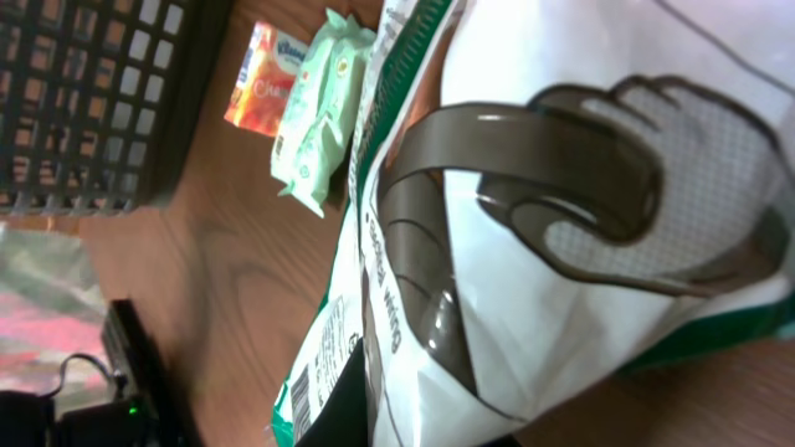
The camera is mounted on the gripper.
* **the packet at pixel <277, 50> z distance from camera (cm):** 27.9
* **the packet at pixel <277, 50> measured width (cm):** 3.6
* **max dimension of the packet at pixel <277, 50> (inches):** 2.8
